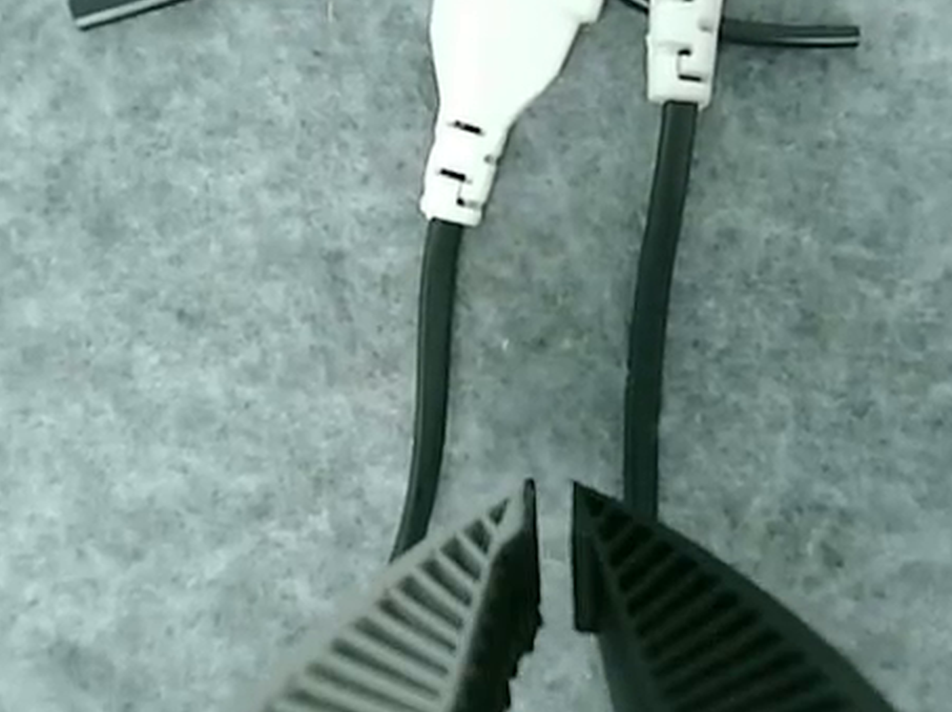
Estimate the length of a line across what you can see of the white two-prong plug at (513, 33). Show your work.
Physical size: about 1.7 cm
Edges: (431, 31), (573, 36)
Size in the image = sqrt((573 - 431)^2 + (36 - 31)^2) = 142 px
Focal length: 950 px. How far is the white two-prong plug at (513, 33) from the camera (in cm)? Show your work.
Distance = focal length * physical size / size in the image = 950 * 1.7 / 142 = 11.4 cm
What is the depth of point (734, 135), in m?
0.122
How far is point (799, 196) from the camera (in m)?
0.123
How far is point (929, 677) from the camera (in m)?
0.132
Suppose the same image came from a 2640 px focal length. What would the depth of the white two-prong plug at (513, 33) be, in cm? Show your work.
Distance = focal length * physical size / size in the image = 2640 * 1.7 / 142 = 31.6 cm
